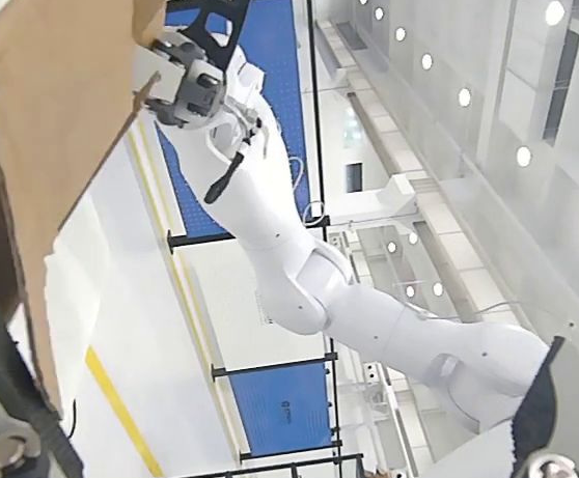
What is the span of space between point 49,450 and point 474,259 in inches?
245.78

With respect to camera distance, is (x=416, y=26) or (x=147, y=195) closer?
(x=147, y=195)

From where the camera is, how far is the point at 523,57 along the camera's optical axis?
4856mm

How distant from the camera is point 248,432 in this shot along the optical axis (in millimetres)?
4019

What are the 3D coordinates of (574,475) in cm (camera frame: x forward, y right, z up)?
(7.5, 4.7, -3.8)

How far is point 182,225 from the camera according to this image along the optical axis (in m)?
3.66

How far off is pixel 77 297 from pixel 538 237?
5.19m

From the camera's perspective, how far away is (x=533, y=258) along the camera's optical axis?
4.97m

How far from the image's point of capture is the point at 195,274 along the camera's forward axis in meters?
3.84

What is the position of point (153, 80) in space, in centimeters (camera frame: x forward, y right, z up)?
(31.3, -8.1, 9.4)

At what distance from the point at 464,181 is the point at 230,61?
6.08 m

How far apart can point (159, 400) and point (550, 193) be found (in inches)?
159.86

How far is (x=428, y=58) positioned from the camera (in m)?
6.33

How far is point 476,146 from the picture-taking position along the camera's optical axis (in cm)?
575.0

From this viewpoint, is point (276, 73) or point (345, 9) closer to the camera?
point (276, 73)

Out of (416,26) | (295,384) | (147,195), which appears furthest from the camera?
(416,26)

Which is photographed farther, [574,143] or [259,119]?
[574,143]

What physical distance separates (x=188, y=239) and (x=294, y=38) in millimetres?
1518

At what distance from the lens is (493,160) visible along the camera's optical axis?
5.36 m

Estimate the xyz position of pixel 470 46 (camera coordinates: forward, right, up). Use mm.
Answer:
(5611, 1937, 2051)

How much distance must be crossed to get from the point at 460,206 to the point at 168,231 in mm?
3860

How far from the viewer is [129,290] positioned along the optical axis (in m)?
2.61

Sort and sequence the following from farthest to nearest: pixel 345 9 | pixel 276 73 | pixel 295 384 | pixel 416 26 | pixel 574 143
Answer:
1. pixel 345 9
2. pixel 416 26
3. pixel 574 143
4. pixel 295 384
5. pixel 276 73
